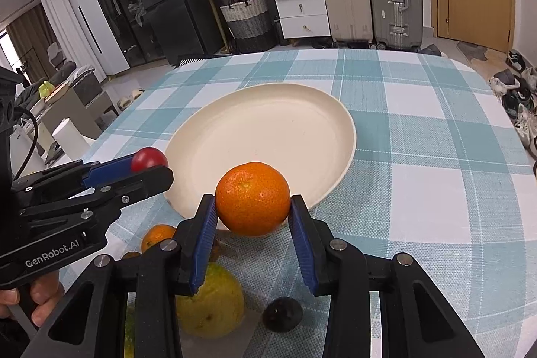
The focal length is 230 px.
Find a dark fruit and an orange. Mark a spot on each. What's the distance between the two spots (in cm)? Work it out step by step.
Dark fruit: at (282, 313), depth ≈ 11.3 cm
Orange: at (253, 204), depth ≈ 10.8 cm
Difference across the image ≈ 7.8 cm
Depth difference = 11.3 - 10.8 = 0.5 cm
Distance = √(difference across the image² + depth difference²) = √(7.8² + 0.5²) = 7.8 cm
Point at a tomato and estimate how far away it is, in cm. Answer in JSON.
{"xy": [148, 158], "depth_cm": 13.9}
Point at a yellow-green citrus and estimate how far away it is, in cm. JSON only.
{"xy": [212, 302], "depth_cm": 10.9}
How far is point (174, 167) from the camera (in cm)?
24.5
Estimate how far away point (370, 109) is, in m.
0.256
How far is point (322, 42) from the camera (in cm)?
155.7
